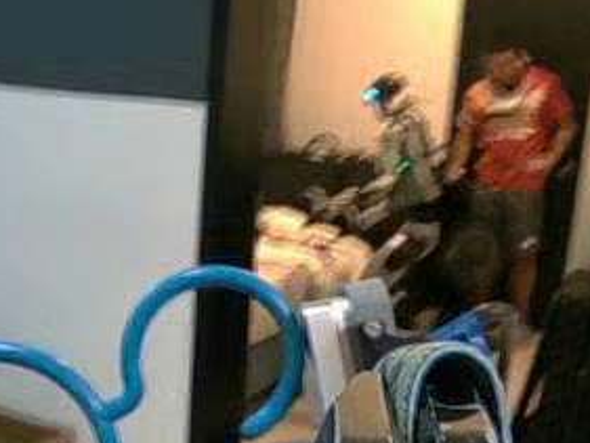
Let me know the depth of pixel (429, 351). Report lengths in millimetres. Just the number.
98
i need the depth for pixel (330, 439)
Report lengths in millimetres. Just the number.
87
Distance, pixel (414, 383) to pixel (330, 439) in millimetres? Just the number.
13
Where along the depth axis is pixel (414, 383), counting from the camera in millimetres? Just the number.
95
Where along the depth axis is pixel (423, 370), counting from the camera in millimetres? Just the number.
96
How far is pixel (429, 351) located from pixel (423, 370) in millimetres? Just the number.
3
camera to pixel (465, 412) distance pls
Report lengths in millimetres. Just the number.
90
